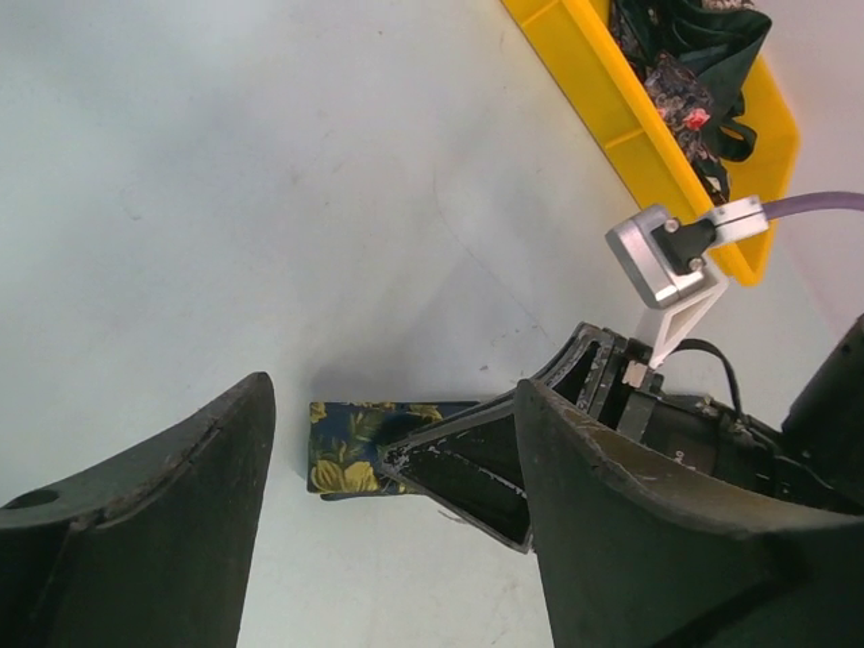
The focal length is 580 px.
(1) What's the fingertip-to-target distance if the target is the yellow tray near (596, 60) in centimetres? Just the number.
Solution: 40.5
